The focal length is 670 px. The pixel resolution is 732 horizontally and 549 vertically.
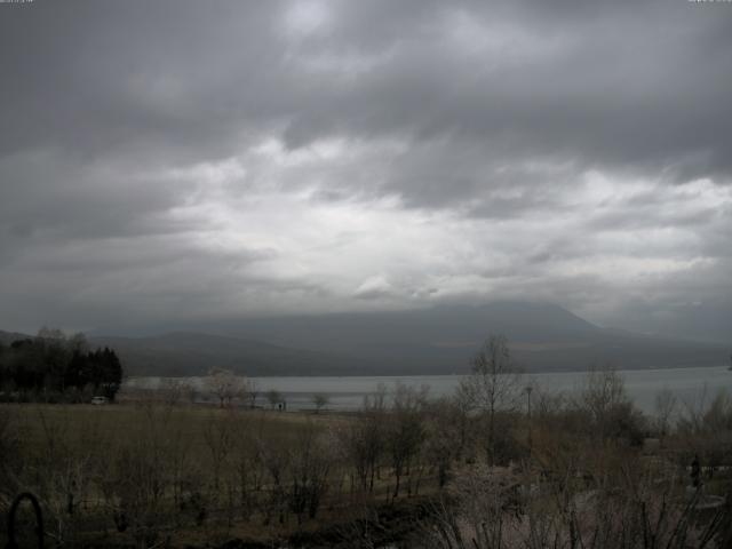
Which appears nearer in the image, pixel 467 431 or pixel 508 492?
pixel 508 492

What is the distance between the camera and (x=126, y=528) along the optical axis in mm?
33844

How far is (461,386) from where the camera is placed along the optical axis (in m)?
62.8

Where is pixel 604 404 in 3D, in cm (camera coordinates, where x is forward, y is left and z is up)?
(6300, -2232, -1215)

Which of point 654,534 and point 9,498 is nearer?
point 654,534

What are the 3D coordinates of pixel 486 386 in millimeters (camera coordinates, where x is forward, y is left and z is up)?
(60688, -10878, -10053)

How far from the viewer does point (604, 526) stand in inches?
546

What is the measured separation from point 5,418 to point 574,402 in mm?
50661

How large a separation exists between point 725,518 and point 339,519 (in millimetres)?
28662

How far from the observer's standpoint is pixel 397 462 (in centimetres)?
4909

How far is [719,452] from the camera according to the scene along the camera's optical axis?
44.9 metres

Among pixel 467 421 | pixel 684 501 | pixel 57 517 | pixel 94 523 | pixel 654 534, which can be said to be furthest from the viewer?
pixel 467 421

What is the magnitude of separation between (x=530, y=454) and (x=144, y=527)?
31129mm

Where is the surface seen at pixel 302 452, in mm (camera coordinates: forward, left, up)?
(41719, 3934, -11022)

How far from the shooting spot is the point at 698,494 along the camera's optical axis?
12969mm

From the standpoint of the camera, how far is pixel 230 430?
43.9 meters

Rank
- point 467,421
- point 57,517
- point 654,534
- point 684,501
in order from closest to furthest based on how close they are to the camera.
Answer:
1. point 654,534
2. point 684,501
3. point 57,517
4. point 467,421

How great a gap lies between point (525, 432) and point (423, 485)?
12.0 m

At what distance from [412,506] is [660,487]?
23702 mm

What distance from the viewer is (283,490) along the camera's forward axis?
132ft

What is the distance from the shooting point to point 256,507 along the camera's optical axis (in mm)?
40375

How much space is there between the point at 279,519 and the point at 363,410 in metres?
17.7

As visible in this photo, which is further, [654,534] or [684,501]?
[684,501]
